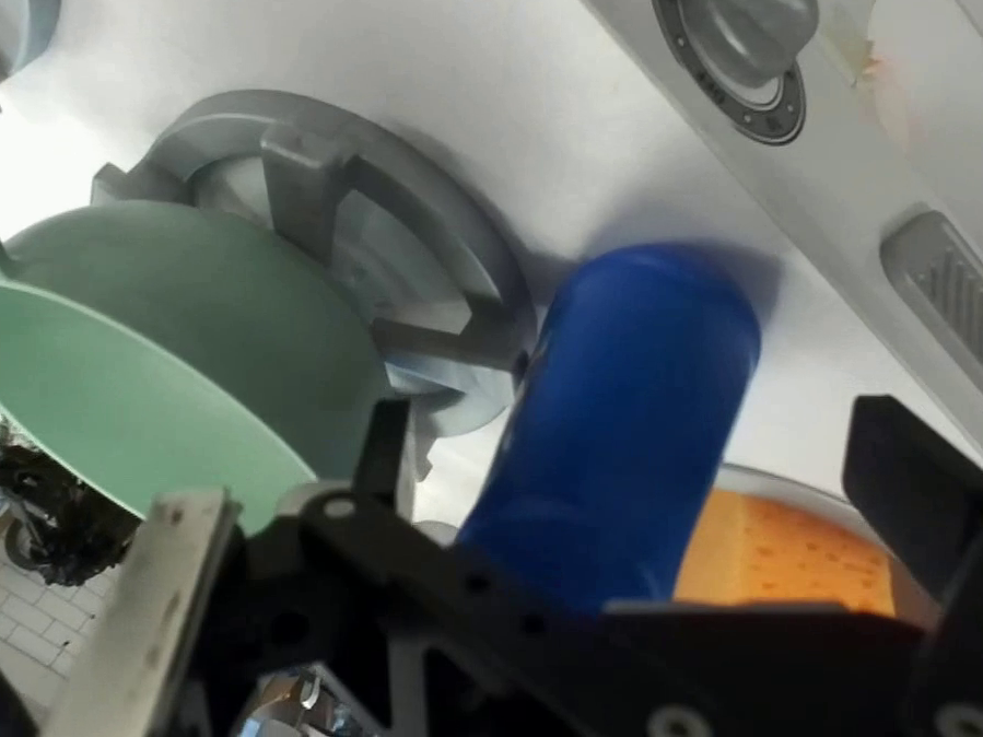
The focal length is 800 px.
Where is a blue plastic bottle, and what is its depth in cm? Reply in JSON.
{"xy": [605, 465], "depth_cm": 14.6}
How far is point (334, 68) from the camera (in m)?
0.190
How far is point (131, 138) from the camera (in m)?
0.242
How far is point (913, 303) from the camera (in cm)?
20.1
